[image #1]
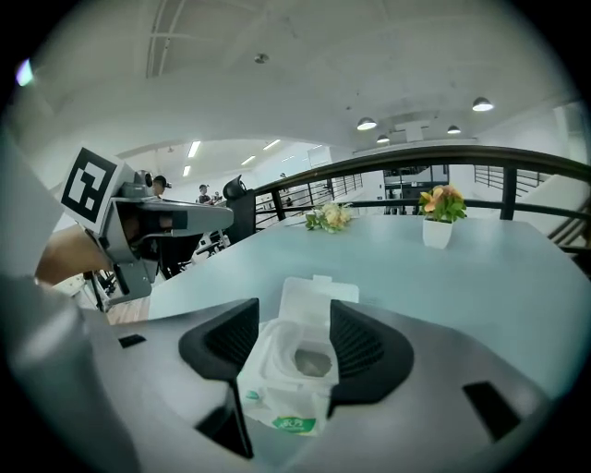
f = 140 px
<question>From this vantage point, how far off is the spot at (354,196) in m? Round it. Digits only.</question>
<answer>5.3</answer>
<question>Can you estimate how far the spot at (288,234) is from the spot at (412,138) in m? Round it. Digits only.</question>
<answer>6.4</answer>
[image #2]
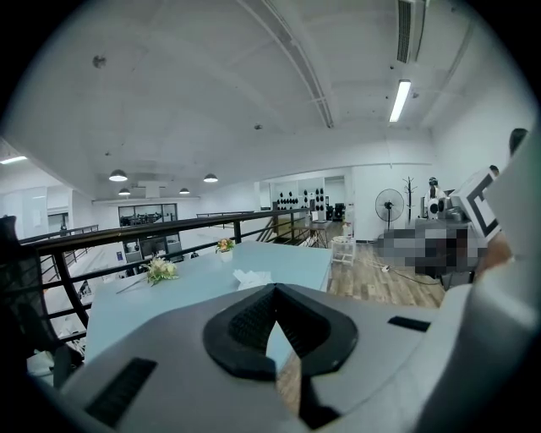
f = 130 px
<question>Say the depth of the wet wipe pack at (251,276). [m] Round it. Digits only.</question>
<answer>0.4</answer>
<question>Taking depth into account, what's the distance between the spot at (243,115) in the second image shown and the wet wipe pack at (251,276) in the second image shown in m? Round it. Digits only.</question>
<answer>3.6</answer>
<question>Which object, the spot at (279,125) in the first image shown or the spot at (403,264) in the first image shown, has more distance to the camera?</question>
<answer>spot at (279,125) in the first image shown</answer>
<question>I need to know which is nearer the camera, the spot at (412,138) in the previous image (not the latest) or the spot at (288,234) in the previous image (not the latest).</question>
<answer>spot at (288,234) in the previous image (not the latest)</answer>
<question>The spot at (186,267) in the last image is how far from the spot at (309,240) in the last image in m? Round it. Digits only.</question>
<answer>3.1</answer>
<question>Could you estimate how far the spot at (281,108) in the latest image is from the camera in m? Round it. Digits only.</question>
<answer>2.5</answer>
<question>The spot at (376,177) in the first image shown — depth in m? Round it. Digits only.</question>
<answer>5.5</answer>
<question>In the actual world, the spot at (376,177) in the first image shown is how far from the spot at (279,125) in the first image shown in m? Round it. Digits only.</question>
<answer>4.8</answer>
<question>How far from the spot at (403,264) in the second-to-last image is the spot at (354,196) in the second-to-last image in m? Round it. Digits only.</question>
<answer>5.7</answer>
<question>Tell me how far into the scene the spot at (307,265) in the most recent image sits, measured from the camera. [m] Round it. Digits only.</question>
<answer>0.7</answer>
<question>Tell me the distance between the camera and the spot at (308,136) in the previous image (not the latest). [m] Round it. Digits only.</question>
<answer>3.6</answer>
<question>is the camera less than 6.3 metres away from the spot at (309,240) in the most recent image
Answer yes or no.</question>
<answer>yes</answer>
